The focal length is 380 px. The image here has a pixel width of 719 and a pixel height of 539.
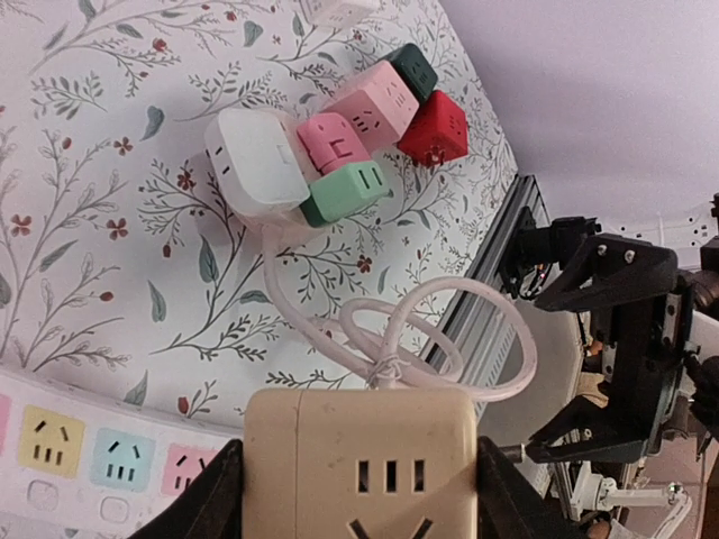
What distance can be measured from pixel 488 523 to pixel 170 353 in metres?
0.209

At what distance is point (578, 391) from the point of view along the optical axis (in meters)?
0.880

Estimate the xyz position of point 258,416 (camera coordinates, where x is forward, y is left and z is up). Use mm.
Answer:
(85, 23, -36)

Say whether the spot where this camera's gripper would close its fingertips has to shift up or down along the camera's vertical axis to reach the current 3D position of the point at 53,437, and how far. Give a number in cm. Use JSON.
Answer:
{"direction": "down", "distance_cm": 3.5}

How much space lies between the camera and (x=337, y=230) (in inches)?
13.10

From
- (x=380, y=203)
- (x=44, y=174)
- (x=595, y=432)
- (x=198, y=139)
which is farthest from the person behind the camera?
(x=380, y=203)

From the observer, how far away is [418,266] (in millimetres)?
410

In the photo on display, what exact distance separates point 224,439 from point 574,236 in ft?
1.769

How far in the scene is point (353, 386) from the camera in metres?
0.327

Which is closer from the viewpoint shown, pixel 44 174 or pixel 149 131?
pixel 44 174

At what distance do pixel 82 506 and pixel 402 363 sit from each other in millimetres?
188

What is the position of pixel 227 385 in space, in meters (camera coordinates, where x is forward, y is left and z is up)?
(0.245, 0.088, -0.084)

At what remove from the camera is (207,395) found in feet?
0.766

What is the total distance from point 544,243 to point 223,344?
0.522m

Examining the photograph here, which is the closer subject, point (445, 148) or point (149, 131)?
point (149, 131)

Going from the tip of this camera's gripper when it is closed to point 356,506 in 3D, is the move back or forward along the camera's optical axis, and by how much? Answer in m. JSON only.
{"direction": "back", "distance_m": 0.018}

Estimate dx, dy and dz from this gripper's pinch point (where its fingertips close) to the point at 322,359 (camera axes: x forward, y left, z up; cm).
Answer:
(21.3, 2.7, -2.6)

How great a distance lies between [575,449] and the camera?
0.593ft

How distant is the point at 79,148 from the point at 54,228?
0.052 meters

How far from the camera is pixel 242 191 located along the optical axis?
0.639 feet

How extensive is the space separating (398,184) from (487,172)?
0.242 m

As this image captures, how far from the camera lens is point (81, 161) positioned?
189 mm

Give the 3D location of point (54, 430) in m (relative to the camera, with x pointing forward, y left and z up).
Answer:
(0.140, 0.152, -0.084)

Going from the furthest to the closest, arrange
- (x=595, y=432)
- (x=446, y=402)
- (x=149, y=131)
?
(x=149, y=131), (x=595, y=432), (x=446, y=402)

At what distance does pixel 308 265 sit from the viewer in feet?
1.005

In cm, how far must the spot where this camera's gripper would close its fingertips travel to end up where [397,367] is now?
6.9

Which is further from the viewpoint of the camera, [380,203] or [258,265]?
[380,203]
